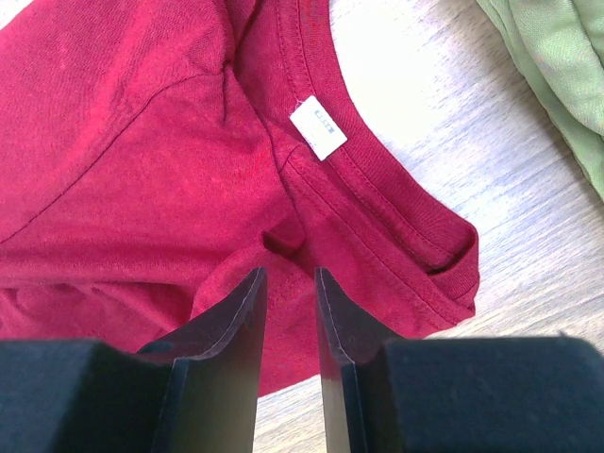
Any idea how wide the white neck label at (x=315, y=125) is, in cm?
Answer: 1.5 cm.
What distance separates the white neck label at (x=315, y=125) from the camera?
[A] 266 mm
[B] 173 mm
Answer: [B]
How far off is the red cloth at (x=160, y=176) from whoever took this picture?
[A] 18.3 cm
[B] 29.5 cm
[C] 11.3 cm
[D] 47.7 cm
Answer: [A]
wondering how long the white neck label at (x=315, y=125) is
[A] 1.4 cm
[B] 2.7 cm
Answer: [B]
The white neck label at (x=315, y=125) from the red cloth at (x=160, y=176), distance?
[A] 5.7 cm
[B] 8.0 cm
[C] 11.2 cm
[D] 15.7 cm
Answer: [B]
